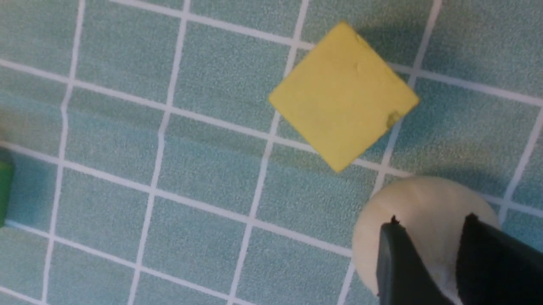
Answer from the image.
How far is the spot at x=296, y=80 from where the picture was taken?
The spot at x=296, y=80 sits about 11.9cm away.
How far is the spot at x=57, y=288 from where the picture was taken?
The spot at x=57, y=288 sits about 19.9cm away.
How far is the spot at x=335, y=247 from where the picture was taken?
The spot at x=335, y=247 sits about 16.5cm away.
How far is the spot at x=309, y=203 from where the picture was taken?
The spot at x=309, y=203 sits about 16.3cm away.
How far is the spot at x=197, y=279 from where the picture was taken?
The spot at x=197, y=279 sits about 18.1cm away.
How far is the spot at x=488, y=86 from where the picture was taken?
The spot at x=488, y=86 sits about 14.2cm away.
